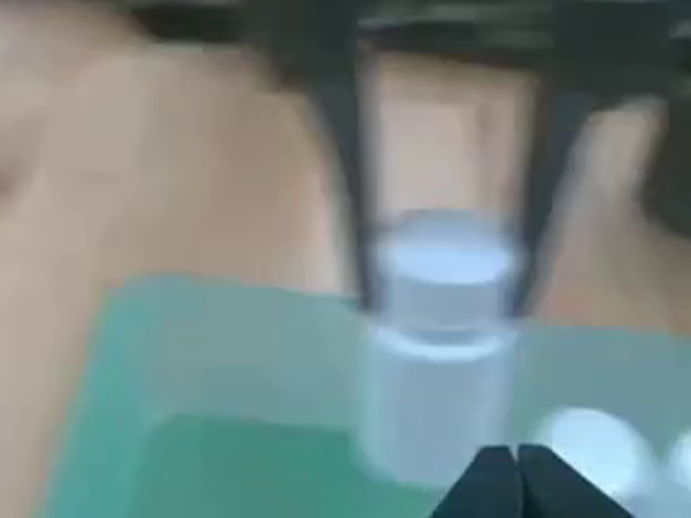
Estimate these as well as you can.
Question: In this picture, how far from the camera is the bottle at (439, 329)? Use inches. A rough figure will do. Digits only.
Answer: 8

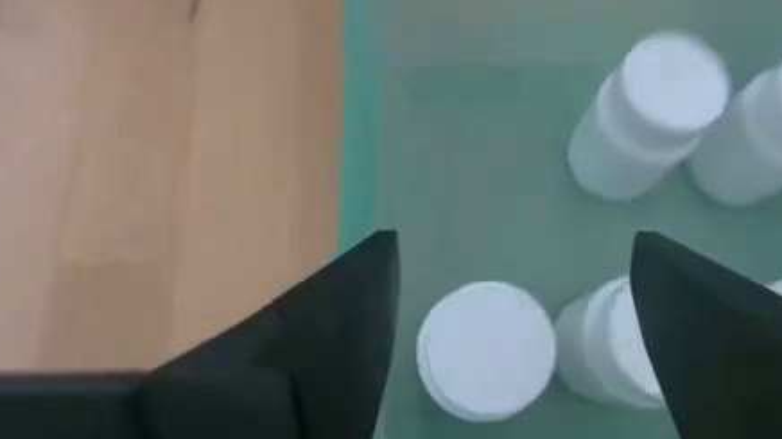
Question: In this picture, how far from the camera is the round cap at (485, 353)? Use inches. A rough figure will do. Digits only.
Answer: 6

